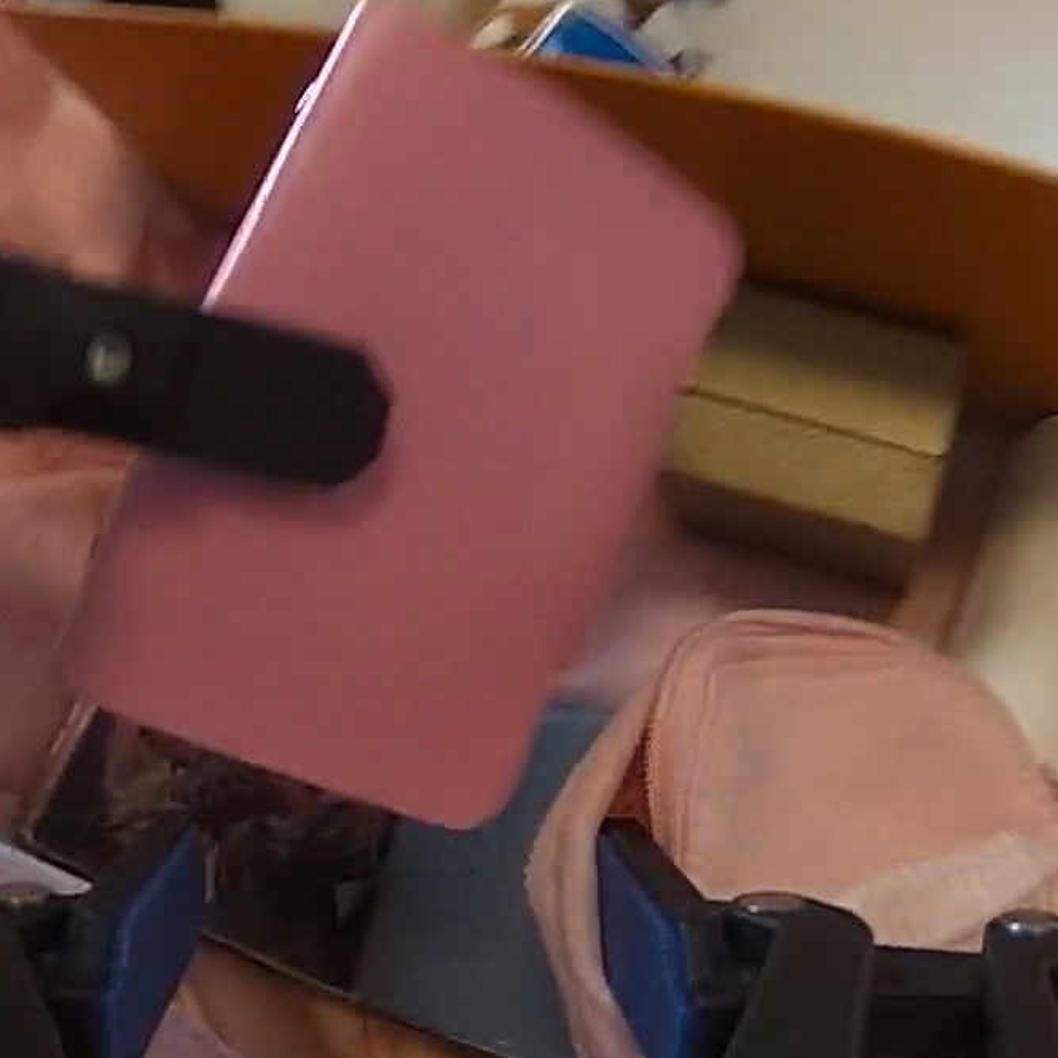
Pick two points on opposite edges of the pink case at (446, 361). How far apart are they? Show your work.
True span ≈ 9.8 cm
Edge pixels: (270, 768), (563, 95)
Apparent span = sqrt((563 - 270)^2 + (768 - 95)^2) = 734 px
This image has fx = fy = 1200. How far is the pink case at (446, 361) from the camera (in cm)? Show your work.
Distance from the camera = focal length * true span / apparent span = 1200 * 9.8 / 734 = 16.0 cm
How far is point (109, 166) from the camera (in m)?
0.308
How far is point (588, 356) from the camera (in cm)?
15.9
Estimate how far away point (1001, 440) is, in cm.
25.1
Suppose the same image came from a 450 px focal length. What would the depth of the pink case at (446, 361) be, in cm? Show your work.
Distance from the camera = focal length * true span / apparent span = 450 * 9.8 / 734 = 6.0 cm
